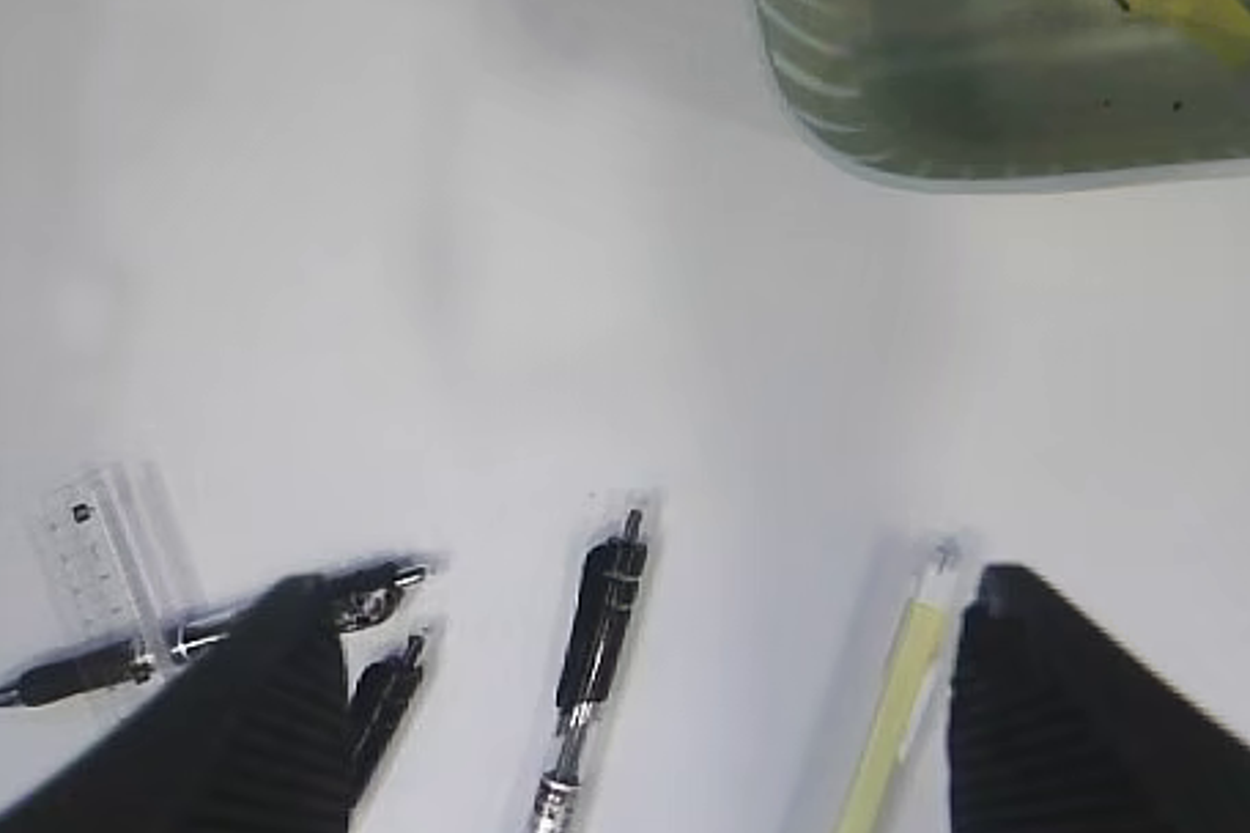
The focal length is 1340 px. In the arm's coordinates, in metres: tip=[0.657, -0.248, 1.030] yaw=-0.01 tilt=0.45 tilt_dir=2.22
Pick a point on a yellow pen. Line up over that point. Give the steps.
Yellow pen: pixel (911, 672)
Where the gripper would land: (878, 357)
Offset right in the image: about 0.011 m
Offset up in the image: about -0.077 m
Image right, in the arm's axes = (cos(yaw), sin(yaw)) = (cos(-0.01), sin(-0.01)) = (1.000, -0.010)
Image up, in the arm's axes = (-sin(yaw), cos(yaw)) = (0.010, 1.000)
Move = offset right * image right + offset up * image up = 0.011 * (1.000, -0.010) + (-0.077) * (0.010, 1.000) = (0.010, -0.077) m
Target = tip + move = (0.657, -0.248) + (0.010, -0.077) = (0.667, -0.325) m
Distance to move = sqrt(0.010^2 + (-0.077)^2) = 0.078 m
Lined up before moving (within 0.02 m)? 0.078 >= 0.02, so no
